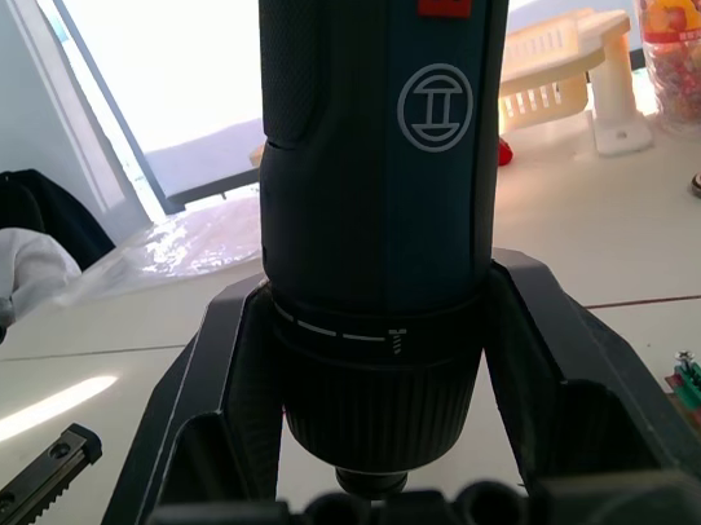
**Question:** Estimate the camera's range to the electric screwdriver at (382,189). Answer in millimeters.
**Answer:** 69 millimeters

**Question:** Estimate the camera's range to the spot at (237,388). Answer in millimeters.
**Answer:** 66 millimeters

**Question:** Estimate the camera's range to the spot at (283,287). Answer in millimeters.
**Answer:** 80 millimeters

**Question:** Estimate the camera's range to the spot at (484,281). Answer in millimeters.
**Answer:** 82 millimeters

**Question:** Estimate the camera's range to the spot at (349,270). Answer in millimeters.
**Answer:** 73 millimeters

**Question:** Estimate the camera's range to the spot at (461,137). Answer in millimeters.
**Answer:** 69 millimeters

